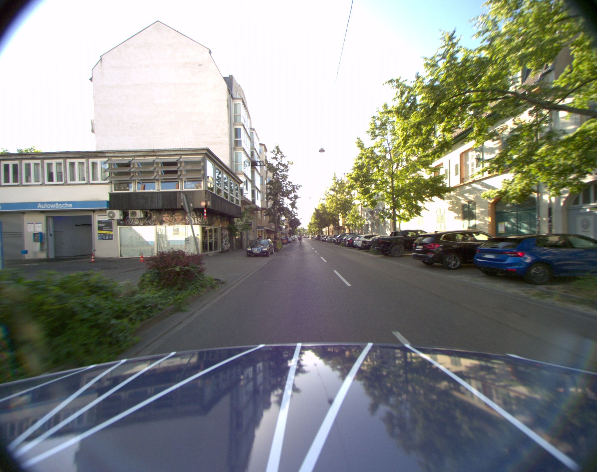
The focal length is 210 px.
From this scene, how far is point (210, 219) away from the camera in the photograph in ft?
55.9

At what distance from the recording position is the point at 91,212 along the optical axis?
46.6ft

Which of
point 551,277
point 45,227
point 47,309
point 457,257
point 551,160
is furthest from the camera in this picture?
point 45,227

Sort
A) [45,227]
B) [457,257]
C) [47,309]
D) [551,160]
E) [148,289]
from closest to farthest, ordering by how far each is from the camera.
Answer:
[47,309]
[148,289]
[551,160]
[457,257]
[45,227]

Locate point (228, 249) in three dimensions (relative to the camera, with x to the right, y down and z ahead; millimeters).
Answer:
(-6960, 1095, 20515)

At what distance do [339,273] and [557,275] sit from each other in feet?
21.1

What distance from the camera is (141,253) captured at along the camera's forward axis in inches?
578

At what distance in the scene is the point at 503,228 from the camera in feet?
43.6

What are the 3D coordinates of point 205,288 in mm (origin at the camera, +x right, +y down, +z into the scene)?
(-2767, 1461, 6162)

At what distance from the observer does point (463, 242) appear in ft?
29.0

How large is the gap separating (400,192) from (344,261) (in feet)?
27.0

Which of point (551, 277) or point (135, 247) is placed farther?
point (135, 247)

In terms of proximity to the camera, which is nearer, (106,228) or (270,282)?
(270,282)

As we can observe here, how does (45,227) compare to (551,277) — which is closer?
(551,277)

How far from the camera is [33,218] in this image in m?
14.4

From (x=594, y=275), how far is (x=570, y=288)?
0.60 m

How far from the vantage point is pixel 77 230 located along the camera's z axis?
16.9 m

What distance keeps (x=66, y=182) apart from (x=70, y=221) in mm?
4400

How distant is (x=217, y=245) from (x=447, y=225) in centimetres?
2006

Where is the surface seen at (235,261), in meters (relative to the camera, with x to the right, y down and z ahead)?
(-4.34, 1.56, 14.17)

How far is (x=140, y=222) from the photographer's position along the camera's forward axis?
1457 centimetres

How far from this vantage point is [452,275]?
8330 millimetres

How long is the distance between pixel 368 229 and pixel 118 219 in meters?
36.2
